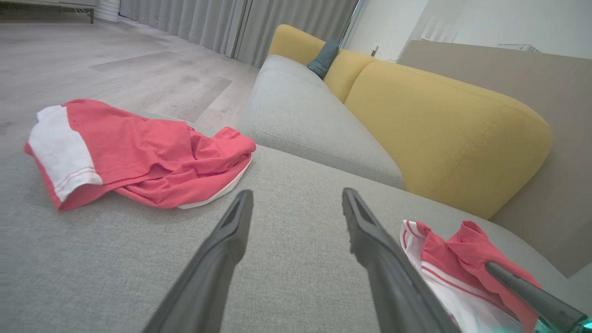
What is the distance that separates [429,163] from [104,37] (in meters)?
2.650

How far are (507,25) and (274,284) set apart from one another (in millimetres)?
1852

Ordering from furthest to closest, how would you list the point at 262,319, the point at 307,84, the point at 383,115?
the point at 307,84 → the point at 383,115 → the point at 262,319

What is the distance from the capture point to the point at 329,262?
0.249 m

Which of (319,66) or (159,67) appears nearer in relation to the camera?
(159,67)

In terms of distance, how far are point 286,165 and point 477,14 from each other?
192.8cm

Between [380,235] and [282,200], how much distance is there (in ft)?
0.778

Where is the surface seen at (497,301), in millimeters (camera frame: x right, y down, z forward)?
(238, 148, 255)

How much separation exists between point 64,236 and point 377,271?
0.785 feet

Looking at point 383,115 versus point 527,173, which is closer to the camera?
point 527,173

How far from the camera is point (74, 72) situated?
1.167 m

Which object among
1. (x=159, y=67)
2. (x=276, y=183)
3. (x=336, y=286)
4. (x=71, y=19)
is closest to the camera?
(x=336, y=286)

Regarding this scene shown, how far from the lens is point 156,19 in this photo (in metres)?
3.010

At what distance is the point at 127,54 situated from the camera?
5.708ft

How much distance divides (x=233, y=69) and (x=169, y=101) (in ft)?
5.424

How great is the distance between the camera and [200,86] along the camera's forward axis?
5.722 ft

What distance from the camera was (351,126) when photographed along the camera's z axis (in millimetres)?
910

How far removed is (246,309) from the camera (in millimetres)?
182

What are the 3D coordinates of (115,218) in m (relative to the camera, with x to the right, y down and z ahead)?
(-0.166, 0.039, 0.203)

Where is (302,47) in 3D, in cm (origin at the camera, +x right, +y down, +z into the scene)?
(7.0, -146.0, 254.3)

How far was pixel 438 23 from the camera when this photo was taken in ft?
5.201

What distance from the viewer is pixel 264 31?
3225 millimetres
